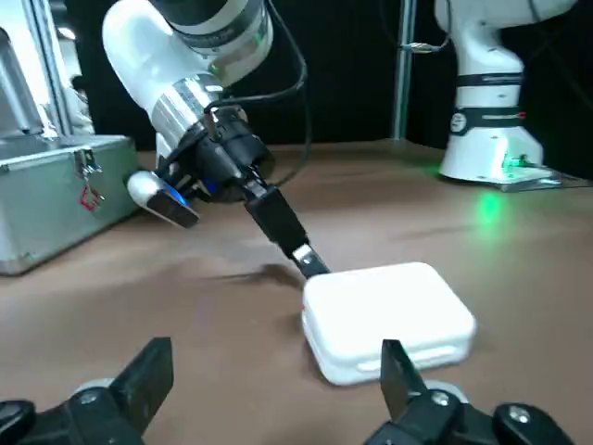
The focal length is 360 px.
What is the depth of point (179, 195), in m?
0.352
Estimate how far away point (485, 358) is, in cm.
25.8
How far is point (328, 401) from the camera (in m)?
0.223
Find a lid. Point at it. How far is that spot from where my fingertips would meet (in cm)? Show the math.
Where the fingertips would meet: pixel (279, 344), depth ≈ 15.6 cm
Lid: pixel (404, 303), depth ≈ 25.3 cm
Forward = object depth - fingertip depth = 25.3 - 15.6 = 9.7 cm
Right of the fingertips ≈ 8.3 cm
Down from the fingertips ≈ 0.3 cm
Straight-line distance = sqrt(forward^2 + right^2 + down^2) = sqrt(9.7^2 + 8.3^2 + 0.3^2) = 12.8 cm
